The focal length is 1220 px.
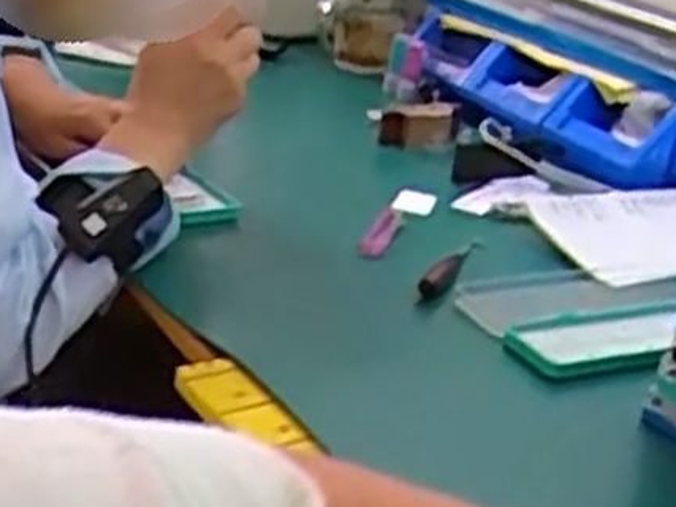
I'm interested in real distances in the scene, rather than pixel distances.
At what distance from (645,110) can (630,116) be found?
1.6 centimetres

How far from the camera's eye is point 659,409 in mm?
735

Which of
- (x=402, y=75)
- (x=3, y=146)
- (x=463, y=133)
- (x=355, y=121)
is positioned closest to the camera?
(x=3, y=146)

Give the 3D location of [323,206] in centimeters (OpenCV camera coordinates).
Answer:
(-1.9, -6.3, 164.3)

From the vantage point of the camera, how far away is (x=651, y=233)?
1023 mm

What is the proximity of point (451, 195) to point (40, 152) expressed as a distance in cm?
36.9

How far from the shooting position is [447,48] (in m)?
1.398

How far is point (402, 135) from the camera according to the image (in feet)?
3.979

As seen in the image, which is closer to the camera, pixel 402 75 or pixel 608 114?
pixel 608 114

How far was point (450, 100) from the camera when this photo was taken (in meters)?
1.234

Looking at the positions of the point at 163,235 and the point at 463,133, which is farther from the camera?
the point at 463,133

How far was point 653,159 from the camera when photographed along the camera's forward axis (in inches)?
43.82

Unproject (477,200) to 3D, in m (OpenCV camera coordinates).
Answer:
(0.121, -0.046, 1.079)

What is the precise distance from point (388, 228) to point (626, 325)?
0.210 meters

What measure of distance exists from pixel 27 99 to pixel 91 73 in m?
0.439

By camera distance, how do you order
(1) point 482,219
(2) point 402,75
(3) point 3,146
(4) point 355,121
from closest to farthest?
(3) point 3,146, (1) point 482,219, (2) point 402,75, (4) point 355,121

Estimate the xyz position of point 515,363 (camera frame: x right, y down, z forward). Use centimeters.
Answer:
(11.6, 7.3, 81.7)

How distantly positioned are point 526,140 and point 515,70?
0.190 meters

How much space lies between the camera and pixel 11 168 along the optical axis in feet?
2.782

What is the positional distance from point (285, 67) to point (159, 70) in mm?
620

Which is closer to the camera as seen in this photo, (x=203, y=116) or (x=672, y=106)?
(x=203, y=116)

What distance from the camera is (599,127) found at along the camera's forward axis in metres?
1.174

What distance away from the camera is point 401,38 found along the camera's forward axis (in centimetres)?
140.9
